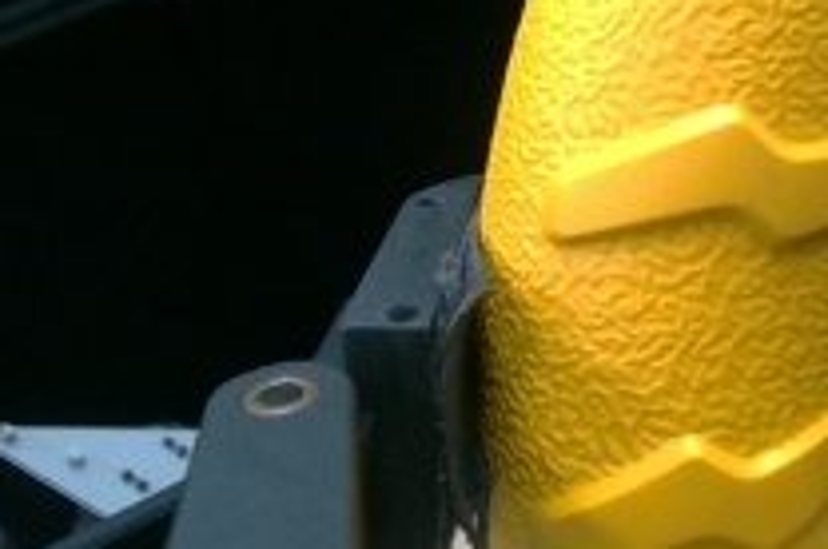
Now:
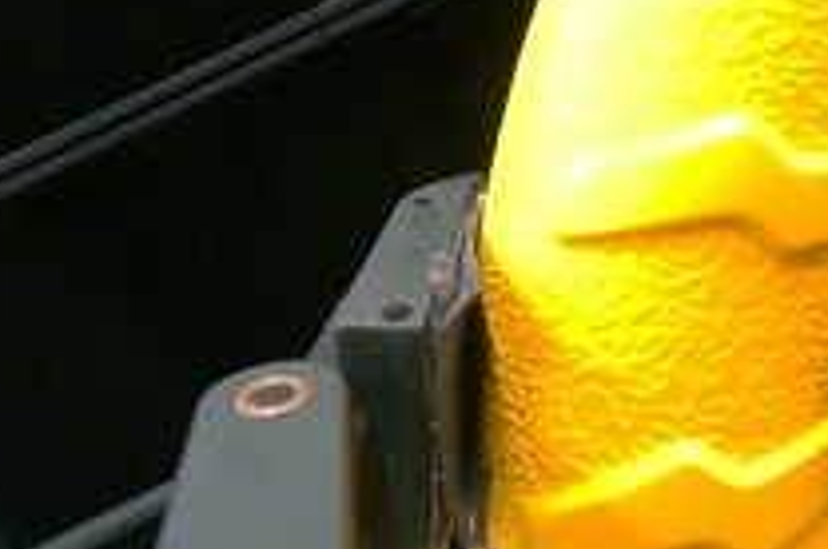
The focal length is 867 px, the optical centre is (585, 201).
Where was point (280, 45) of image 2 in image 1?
[17, 26]
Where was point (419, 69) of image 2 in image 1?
[164, 51]
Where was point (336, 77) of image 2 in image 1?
[77, 57]
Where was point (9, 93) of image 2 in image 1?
out of view
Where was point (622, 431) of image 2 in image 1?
moved
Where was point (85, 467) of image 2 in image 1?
out of view
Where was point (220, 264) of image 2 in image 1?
out of view
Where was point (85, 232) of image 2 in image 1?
out of view
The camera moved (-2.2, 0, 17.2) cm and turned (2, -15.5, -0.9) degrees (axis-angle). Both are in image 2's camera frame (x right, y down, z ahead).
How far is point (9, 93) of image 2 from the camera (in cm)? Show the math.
Match in image 1: out of view, so can't triangulate
Estimated depth ≈ 97.4 cm
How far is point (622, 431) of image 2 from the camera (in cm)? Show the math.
Match in image 1: it moved, so can't triangulate
Estimated depth ≈ 7.8 cm
